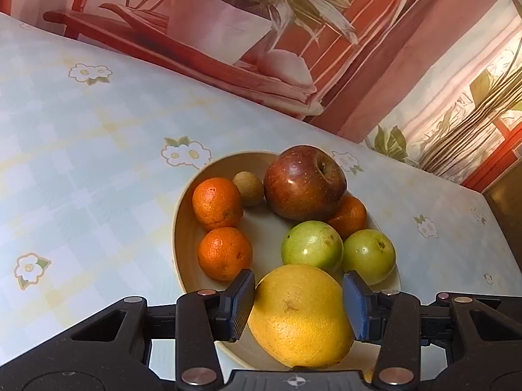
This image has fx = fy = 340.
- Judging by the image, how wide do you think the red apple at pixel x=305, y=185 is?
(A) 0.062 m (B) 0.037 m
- A
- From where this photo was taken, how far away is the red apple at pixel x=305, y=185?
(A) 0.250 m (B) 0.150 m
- A
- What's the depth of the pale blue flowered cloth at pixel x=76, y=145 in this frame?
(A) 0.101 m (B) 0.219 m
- B
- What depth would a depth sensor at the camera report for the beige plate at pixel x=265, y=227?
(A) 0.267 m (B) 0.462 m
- A
